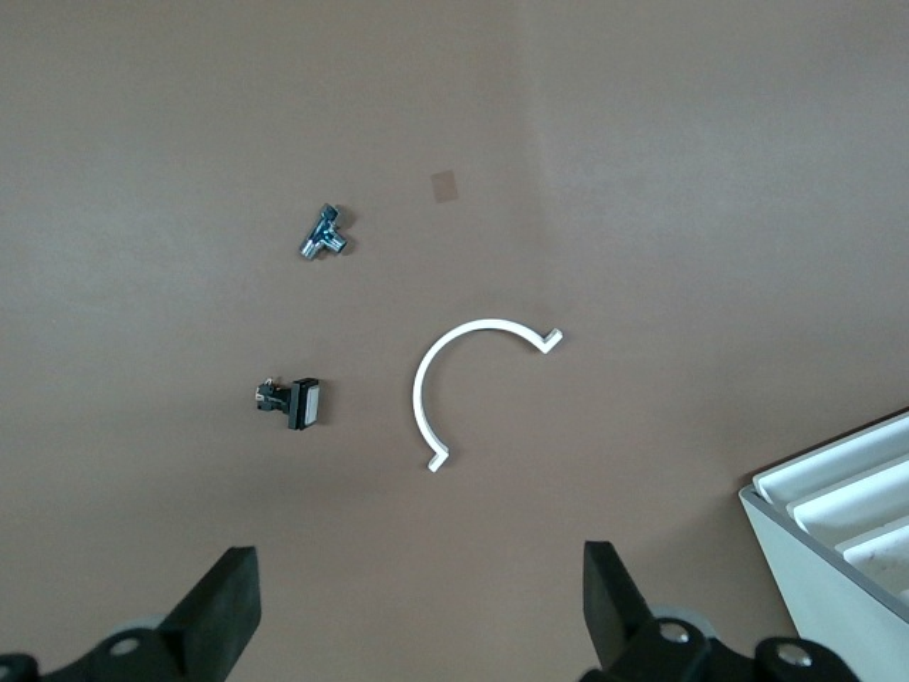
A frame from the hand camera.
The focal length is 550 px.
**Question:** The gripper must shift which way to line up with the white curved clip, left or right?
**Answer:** right

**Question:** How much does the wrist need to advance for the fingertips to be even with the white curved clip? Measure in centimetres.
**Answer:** 40.6 cm

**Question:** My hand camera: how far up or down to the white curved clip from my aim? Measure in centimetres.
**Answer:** up: 3.0 cm

